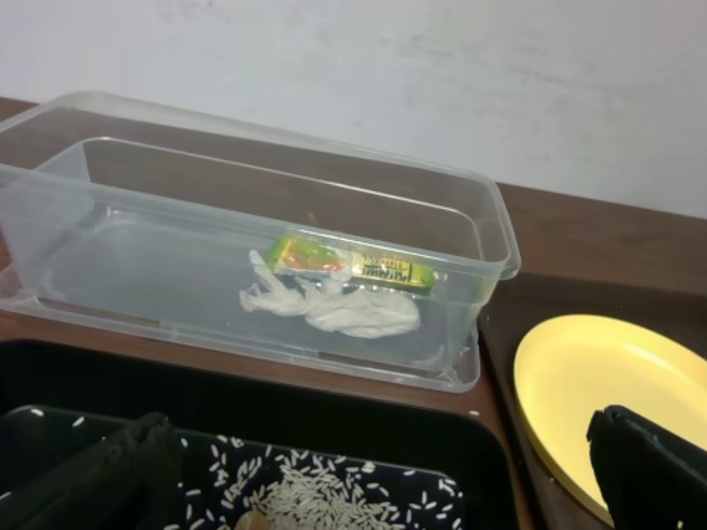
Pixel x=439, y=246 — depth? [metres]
0.387 m.
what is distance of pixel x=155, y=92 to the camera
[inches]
22.0 in.
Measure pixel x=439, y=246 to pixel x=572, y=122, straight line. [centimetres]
31.1 cm.
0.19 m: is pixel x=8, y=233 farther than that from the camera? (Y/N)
Y.
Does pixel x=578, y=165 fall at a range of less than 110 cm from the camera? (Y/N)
Y.
